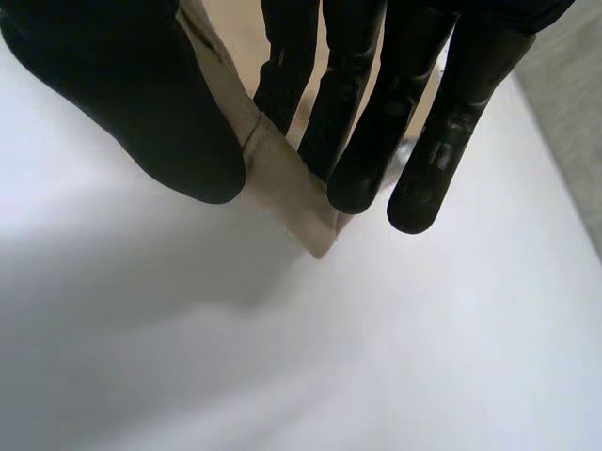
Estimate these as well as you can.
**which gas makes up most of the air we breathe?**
nitrogen

**distance camera the surface at (358,397)
In cm, please. Reply in plain English.**
23.9 centimeters from the camera.

**Please tell me whether the surface at (38,422) or the surface at (140,293) is farther from the camera. Reply in plain English.**
The surface at (140,293) sits farther back.

**Tell which is farther away: the surface at (317,364) or the surface at (589,208). Reply in plain English.**
That's the surface at (589,208).

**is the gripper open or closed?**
it's partly open, with a gap between the thumb and the fingers.

**Need to know if the table @ (282,375) is further from the camera than the surface at (563,37). (Y/N)**
N

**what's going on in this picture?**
a black robot hand is reaching around the corner of a beige item over a smooth white surface, with a bit of grey floor off to the side.

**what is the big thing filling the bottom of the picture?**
it's a smooth white surface that looks like a tabletop.

